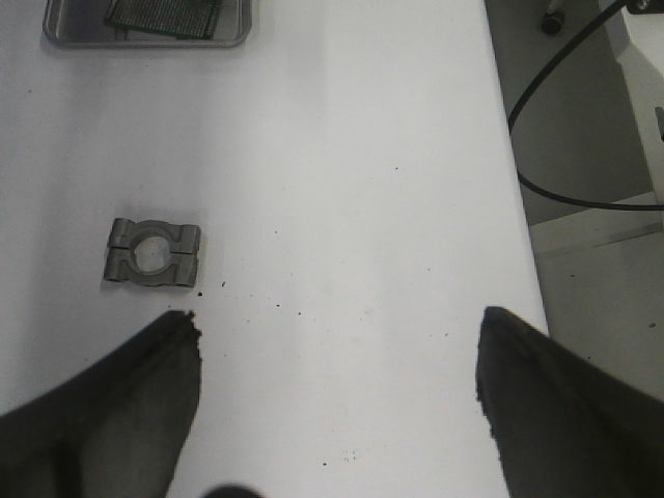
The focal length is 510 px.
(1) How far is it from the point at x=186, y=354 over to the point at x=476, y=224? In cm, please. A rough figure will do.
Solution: The distance is about 26 centimeters.
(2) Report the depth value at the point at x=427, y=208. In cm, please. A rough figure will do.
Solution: It's about 34 centimeters away.
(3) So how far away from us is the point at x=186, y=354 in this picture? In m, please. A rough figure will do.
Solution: It's about 0.11 meters away.
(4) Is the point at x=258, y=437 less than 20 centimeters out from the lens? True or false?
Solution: false
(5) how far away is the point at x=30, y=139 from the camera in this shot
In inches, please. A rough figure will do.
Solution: The point at x=30, y=139 sits about 14 inches away.
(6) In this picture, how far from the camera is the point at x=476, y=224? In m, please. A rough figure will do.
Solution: About 0.33 meters from the camera.
